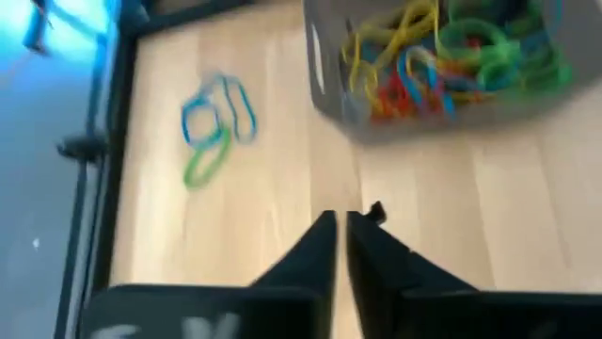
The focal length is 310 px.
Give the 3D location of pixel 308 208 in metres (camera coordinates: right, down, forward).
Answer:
(0.004, 0.033, 0.283)

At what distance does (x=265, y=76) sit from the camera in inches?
13.07

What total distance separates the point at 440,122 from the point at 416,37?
0.250 feet

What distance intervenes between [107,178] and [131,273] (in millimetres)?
116

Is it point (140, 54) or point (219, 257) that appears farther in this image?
point (140, 54)

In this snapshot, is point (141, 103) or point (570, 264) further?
point (141, 103)

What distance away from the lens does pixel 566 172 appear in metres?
0.224

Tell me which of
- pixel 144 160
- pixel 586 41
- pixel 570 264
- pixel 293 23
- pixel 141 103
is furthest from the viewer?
pixel 141 103

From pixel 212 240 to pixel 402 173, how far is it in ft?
0.639

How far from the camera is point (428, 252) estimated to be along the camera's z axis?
9.52 inches

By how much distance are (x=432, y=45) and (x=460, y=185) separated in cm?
11.7

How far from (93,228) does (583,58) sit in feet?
1.610

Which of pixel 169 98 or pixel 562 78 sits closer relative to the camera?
pixel 562 78

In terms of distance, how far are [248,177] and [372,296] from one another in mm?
249

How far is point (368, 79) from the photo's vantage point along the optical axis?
0.945 feet

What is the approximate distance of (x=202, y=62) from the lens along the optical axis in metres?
0.366

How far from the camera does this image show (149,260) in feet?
1.069

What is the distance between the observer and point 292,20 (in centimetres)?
33.8

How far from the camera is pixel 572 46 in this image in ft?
0.765

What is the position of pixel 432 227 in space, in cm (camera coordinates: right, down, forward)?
(10.4, 4.4, 24.5)

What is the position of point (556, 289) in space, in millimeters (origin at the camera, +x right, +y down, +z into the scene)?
(176, 82, 210)

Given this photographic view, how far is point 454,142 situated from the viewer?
254 millimetres

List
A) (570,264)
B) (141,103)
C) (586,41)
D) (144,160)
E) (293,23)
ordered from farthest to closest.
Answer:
(141,103) → (144,160) → (293,23) → (586,41) → (570,264)
